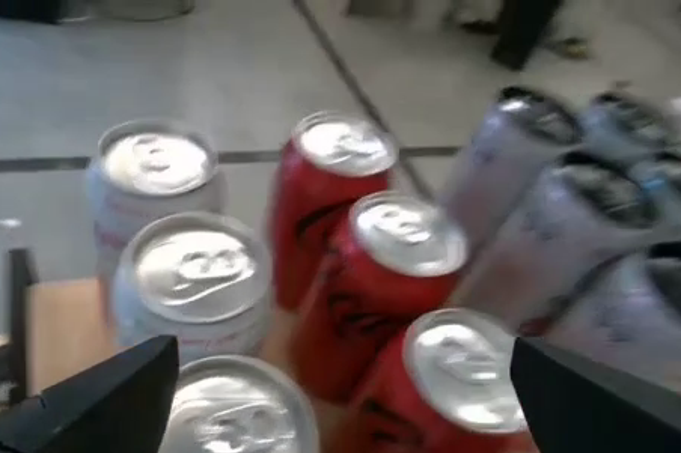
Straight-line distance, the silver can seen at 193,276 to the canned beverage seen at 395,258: 8.7 centimetres.
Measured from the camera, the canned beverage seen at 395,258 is 21.3 centimetres away.
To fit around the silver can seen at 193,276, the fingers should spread 5.9 centimetres.
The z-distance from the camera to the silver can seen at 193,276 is 18.6 centimetres.
